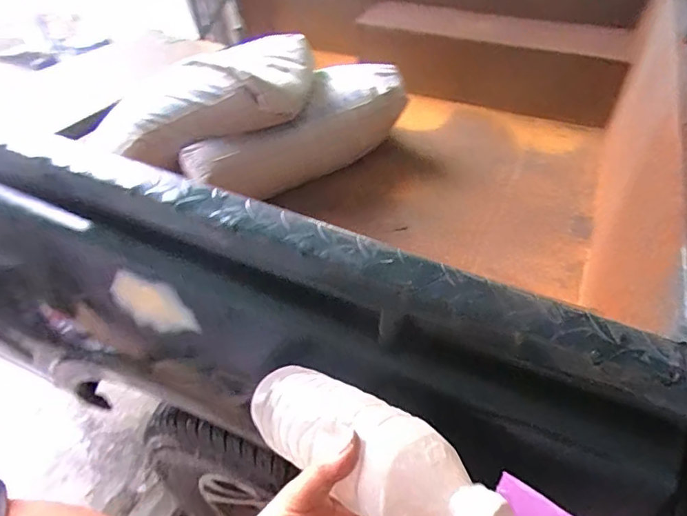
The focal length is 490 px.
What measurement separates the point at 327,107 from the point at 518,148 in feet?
2.050

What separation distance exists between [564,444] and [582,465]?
24 mm

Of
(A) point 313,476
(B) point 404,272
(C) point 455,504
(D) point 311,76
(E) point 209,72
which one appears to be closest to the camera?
(C) point 455,504

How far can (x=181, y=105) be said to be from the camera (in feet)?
3.648

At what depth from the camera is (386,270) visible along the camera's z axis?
1.403 feet

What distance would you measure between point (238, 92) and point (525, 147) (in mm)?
900

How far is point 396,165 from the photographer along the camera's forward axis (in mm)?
1327

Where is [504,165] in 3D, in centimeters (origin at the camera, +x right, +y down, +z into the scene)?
(46.6, -26.6, 138.9)

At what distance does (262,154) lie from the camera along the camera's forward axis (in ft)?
3.959

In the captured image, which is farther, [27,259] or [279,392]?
[27,259]

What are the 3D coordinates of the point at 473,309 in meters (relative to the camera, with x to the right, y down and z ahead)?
(0.108, 0.042, 0.399)

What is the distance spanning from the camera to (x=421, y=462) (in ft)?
0.916

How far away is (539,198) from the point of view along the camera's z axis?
126.5 cm

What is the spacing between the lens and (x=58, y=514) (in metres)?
0.344

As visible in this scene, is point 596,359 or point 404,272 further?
point 404,272

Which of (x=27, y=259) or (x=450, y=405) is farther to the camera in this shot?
(x=27, y=259)

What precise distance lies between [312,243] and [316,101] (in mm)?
891

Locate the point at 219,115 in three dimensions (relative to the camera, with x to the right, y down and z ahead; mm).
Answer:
(-282, -324, 1121)

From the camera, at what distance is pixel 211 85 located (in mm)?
1098

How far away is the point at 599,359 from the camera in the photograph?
1.195 feet

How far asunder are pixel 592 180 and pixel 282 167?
0.822m

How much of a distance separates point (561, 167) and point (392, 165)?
0.492 m

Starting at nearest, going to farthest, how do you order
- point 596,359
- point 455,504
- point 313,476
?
1. point 455,504
2. point 313,476
3. point 596,359
